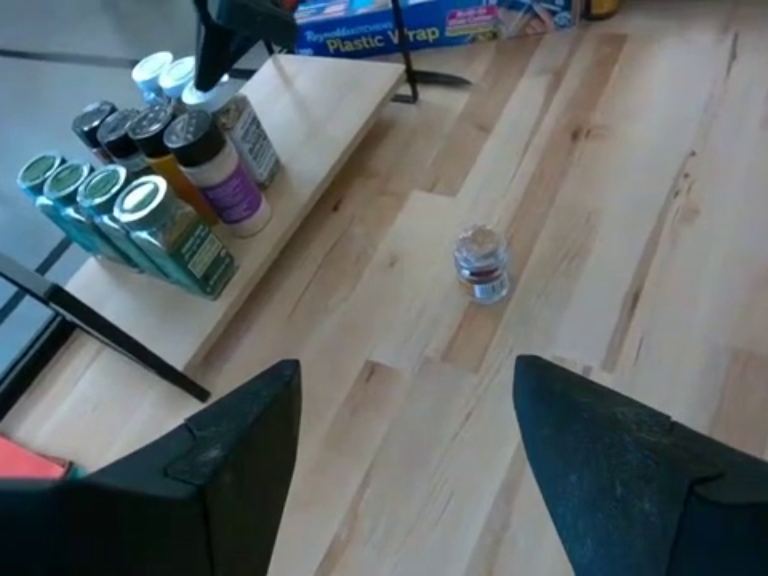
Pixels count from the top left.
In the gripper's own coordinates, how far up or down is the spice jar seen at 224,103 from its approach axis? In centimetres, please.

5.6 centimetres up

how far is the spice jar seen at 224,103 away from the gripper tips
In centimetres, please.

39.9 centimetres

